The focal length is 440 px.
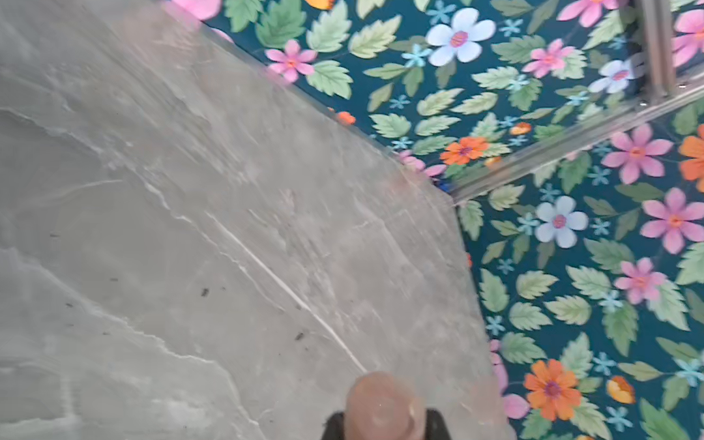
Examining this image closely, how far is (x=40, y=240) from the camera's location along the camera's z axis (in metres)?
0.261

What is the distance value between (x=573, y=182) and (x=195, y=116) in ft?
2.144

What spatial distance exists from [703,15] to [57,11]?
2.400 feet

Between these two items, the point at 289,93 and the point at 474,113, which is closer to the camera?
the point at 289,93

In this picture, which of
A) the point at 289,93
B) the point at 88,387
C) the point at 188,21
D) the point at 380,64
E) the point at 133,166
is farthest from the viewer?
the point at 380,64

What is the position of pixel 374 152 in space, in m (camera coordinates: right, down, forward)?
(0.034, -0.093, 0.628)

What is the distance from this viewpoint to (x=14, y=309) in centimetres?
24.2

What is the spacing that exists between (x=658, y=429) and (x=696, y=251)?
0.254m

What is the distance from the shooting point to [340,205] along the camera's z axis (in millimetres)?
515

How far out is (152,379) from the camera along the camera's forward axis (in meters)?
0.286

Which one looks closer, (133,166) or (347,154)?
(133,166)

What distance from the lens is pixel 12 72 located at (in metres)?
0.277

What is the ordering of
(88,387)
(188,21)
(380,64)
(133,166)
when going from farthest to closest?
1. (380,64)
2. (188,21)
3. (133,166)
4. (88,387)

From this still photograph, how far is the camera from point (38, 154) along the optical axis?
0.274 meters

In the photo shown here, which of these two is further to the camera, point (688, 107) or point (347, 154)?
point (688, 107)

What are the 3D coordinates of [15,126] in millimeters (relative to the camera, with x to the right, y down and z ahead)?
(-194, -53, 270)

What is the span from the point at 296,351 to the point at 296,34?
1.031 ft

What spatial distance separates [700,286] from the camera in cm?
61.7

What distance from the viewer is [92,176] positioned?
0.296 metres

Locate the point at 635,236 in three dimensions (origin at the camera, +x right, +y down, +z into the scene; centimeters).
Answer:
(46.7, 2.5, 68.0)

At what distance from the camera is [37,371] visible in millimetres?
242

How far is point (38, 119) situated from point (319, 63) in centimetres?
31.6

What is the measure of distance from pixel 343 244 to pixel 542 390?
47.5cm
